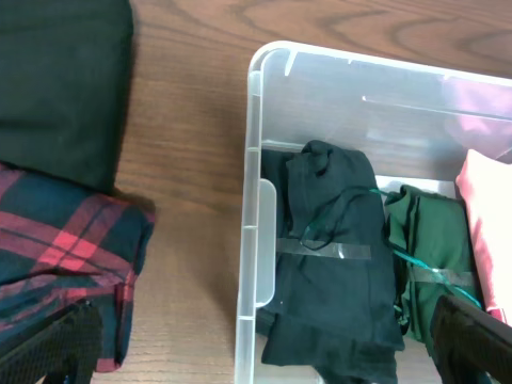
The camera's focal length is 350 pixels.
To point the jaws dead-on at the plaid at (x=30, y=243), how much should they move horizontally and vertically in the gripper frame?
The sideways and vertical offset from the gripper's axis to the plaid at (x=30, y=243) is 17.0cm left and 7.4cm down.
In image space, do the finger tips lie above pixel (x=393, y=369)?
Yes.
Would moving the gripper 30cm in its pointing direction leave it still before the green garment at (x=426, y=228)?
No.
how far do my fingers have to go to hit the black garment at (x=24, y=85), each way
The black garment at (x=24, y=85) is 19.8cm left, 2.6cm up and 22.8cm forward.
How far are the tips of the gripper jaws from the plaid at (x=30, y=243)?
approx 23.3cm
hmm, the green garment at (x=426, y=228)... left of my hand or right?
Right.
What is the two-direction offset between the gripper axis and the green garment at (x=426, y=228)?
In the gripper's own frame, pointing the fingers straight at the green garment at (x=426, y=228) calls for a shift of 14.7cm right and 9.0cm down.
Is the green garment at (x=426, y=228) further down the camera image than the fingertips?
No.
